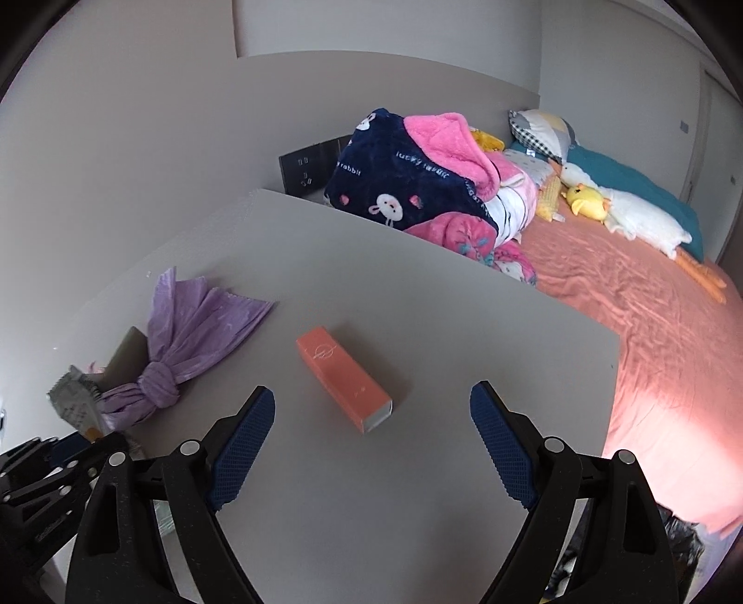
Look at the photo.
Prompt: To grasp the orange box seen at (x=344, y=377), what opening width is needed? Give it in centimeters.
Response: 2.3 cm

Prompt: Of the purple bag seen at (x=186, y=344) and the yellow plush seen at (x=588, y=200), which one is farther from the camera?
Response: The yellow plush

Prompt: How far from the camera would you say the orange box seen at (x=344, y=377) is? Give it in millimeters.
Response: 145 mm

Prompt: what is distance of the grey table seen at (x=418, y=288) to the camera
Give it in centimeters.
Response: 21.4 cm

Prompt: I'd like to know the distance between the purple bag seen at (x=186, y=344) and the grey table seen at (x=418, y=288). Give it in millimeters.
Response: 175 mm

